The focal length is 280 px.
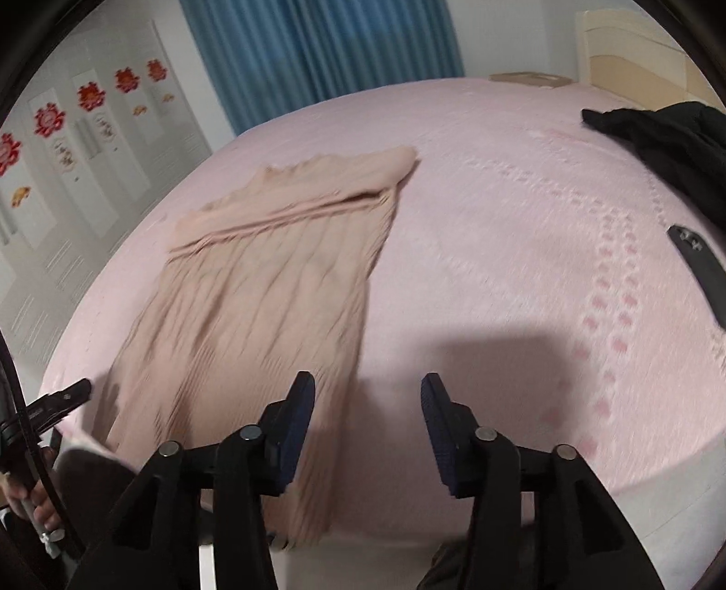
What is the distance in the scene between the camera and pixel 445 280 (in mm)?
203

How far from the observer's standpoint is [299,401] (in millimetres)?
93

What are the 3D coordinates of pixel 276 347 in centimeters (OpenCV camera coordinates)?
(-6.2, 3.7, 19.5)

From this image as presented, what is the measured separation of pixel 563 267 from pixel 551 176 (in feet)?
0.573

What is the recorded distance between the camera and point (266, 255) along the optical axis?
0.284 meters

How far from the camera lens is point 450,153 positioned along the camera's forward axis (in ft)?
1.203

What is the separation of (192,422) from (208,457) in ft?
0.446

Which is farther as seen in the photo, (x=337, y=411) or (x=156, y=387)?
(x=156, y=387)

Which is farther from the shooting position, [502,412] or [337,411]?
[337,411]

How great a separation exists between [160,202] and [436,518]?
1.187 meters

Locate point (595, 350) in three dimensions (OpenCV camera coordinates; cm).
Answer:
(14.4, 3.2, 13.0)

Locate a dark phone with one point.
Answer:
(702, 271)

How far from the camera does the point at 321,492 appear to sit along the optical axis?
0.400 feet

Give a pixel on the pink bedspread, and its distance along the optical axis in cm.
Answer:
(523, 253), 20.1 cm

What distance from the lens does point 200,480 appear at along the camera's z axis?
0.060m

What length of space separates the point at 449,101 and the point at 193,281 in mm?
785

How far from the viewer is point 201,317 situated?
24.9 centimetres

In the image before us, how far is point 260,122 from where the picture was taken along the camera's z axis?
1.898 meters

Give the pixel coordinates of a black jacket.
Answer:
[670, 138]
